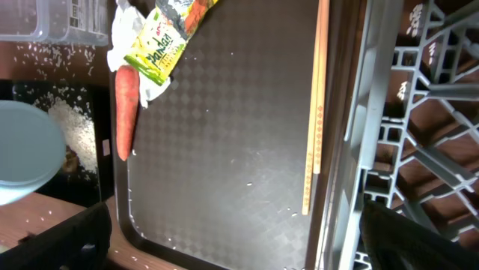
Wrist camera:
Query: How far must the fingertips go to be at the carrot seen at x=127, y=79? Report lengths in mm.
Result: About 274 mm from the carrot seen at x=127, y=79.
